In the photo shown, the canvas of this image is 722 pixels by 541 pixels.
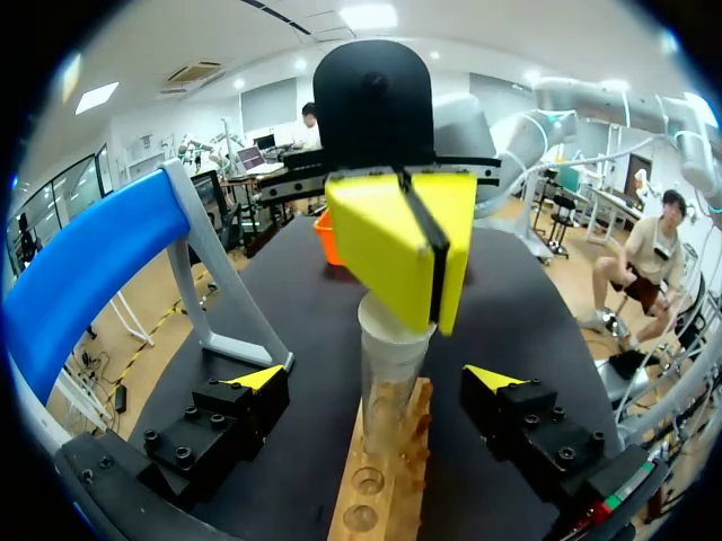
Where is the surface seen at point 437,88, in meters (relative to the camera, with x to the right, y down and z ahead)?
(1.326, -3.980, 3.602)

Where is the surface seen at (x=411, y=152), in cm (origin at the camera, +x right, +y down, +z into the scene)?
(2.2, -7.2, 11.9)

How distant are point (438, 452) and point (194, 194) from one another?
1.150 feet

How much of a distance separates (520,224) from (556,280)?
0.693m

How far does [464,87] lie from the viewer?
347.2 centimetres

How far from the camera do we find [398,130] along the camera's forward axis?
113mm

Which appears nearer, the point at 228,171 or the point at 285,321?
the point at 285,321

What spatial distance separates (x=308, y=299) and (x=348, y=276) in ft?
0.294

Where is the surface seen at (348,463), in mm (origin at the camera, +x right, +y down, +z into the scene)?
(-23, 174, 179)

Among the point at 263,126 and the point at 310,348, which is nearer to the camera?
the point at 310,348

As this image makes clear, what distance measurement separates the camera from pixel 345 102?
0.337 feet

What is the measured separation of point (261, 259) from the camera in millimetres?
508

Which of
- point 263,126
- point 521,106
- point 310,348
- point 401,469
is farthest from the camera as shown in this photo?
point 263,126

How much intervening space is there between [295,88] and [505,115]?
4709 millimetres

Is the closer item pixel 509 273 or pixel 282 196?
pixel 282 196

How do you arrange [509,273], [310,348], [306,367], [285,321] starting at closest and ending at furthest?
[306,367]
[310,348]
[285,321]
[509,273]

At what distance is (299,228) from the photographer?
0.641 metres

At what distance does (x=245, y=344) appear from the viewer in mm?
299

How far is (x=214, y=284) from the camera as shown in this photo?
160.3cm

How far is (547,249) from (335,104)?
8.392 ft

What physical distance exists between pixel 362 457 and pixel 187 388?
0.261 metres

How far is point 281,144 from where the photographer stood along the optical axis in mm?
4747

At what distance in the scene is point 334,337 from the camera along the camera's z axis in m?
0.333
